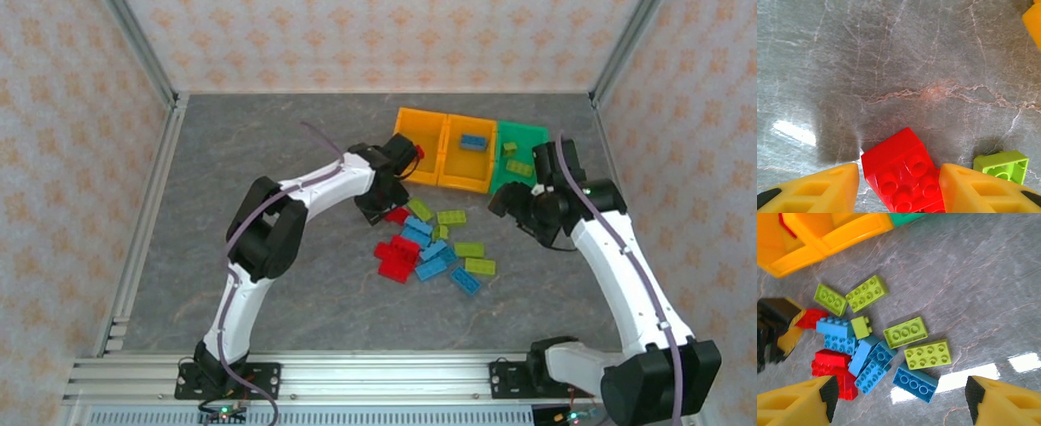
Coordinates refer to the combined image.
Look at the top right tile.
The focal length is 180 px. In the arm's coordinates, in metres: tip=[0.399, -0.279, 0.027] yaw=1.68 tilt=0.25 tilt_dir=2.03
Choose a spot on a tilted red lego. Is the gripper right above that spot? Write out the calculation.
Tilted red lego: at (899, 171)
Spot straight below the gripper: (899, 171)
Gap right in the picture: about -0.001 m
Gap up in the picture: about 0.006 m
Picture right, in the arm's axes = (cos(yaw), sin(yaw)) = (cos(1.68), sin(1.68)) = (-0.109, 0.994)
Picture up, in the arm's axes = (-sin(yaw), cos(yaw)) = (-0.994, -0.109)
Move = gap right * picture right + gap up * picture up = -0.001 * (-0.109, 0.994) + 0.006 * (-0.994, -0.109) = (-0.006, -0.002) m
Target = tip + move = (0.399, -0.279) + (-0.006, -0.002) = (0.393, -0.281) m
Distance to move = sqrt((-0.006)^2 + (-0.002)^2) = 0.006 m
Lined up (within 0.02 m)? 0.006 < 0.02, so yes
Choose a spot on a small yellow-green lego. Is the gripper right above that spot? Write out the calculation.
Small yellow-green lego: at (1002, 165)
Spot straight below the gripper: (899, 171)
Gap right in the picture: about 0.063 m
Gap up in the picture: about -0.007 m, ignoring height (the point only appears above the landing spot because of the viewpoint)
Picture right, in the arm's axes = (cos(yaw), sin(yaw)) = (cos(1.68), sin(1.68)) = (-0.109, 0.994)
Picture up, in the arm's axes = (-sin(yaw), cos(yaw)) = (-0.994, -0.109)
Move = gap right * picture right + gap up * picture up = 0.063 * (-0.109, 0.994) + (-0.007) * (-0.994, -0.109) = (0.000, 0.063) m
Target = tip + move = (0.399, -0.279) + (0.000, 0.063) = (0.399, -0.216) m
Distance to move = sqrt(0.000^2 + 0.063^2) = 0.063 m
Lined up (within 0.02 m)? 0.063 >= 0.02, so no
